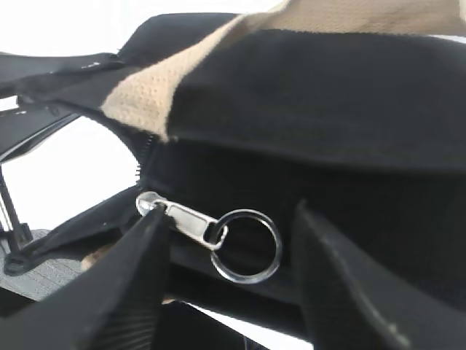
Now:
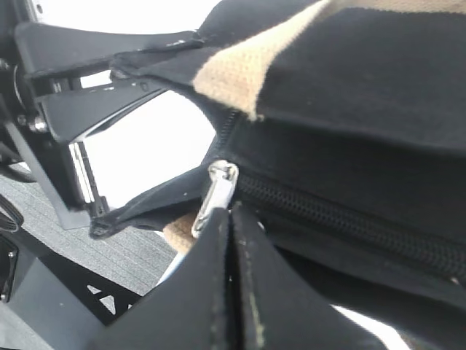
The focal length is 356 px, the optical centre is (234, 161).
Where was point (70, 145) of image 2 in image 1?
out of view
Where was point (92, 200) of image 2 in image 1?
[10, 228]
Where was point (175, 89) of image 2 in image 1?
[85, 114]
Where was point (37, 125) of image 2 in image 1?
out of view
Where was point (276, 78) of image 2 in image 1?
[185, 100]
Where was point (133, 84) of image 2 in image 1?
[46, 108]
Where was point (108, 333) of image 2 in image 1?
on the gripper
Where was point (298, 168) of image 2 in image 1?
[210, 188]
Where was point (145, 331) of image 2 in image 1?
on the gripper
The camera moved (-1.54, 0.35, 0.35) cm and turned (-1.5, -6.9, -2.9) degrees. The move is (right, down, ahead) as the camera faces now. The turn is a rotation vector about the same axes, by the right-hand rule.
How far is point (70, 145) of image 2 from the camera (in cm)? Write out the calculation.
Match in image 1: out of view, so can't triangulate
Depth by eye ≈ 18.3 cm
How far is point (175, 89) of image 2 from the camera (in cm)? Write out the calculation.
Match in image 1: (85, 114)
Lens distortion: small
Without the rotation = (85, 114) rotated by (1.5, 6.9, 2.9) degrees = (135, 100)
Parallax in x = 135 − 175 = -40 px
Pixels from centre = 135 − 234 = -99 px
Depth = (focal length × move right − pixels from centre × move ahead) / parallax = (356 × (-1.54) − (-99) × 0.35) / (-40) = (-548.24 − (-34.65)) / (-40) = -513.59 / (-40) = 12.8 cm
